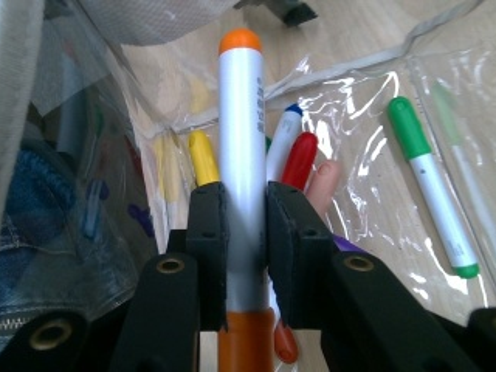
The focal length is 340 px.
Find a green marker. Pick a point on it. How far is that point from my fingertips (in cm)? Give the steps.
Where the fingertips would meet: at (241, 205), depth ≈ 11.2 cm
Green marker: at (403, 120), depth ≈ 24.3 cm
Forward = object depth − fingertip depth = 24.3 − 11.2 = 13.1 cm
Right of the fingertips ≈ 12.8 cm
Down from the fingertips ≈ -5.4 cm
Total distance = √(forward² + right² + down²) = √(13.1² + 12.8² + (-5.4)²) = 19.1 cm
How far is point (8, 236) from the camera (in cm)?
23.6
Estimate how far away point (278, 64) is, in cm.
27.5
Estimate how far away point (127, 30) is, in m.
0.12
